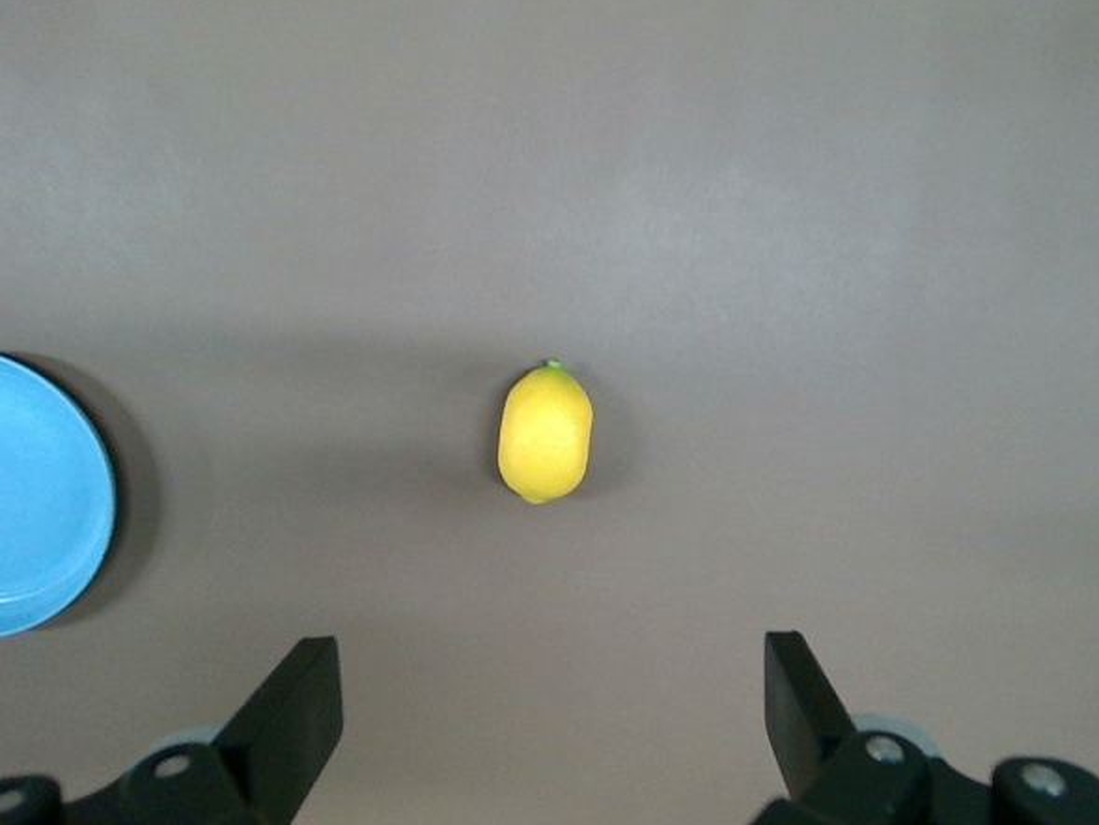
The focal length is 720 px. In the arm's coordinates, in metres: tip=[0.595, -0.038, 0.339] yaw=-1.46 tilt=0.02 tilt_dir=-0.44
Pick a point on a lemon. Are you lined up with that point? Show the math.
Lemon: pixel (549, 409)
Going straight down, the gripper lands at: (575, 430)
Offset right in the picture ≈ -0.016 m
Offset up in the picture ≈ 0.014 m
Picture right, in the arm's axes = (cos(yaw), sin(yaw)) = (cos(-1.46), sin(-1.46)) = (0.111, -0.994)
Picture up, in the arm's axes = (-sin(yaw), cos(yaw)) = (0.994, 0.111)
Move = offset right * picture right + offset up * picture up = -0.016 * (0.111, -0.994) + 0.014 * (0.994, 0.111) = (0.012, 0.017) m
Target = tip + move = (0.595, -0.038) + (0.012, 0.017) = (0.607, -0.021) m
Length of the move = sqrt(0.012^2 + 0.017^2) = 0.021 m
Lined up (within 0.02 m)? 0.021 >= 0.02, so no
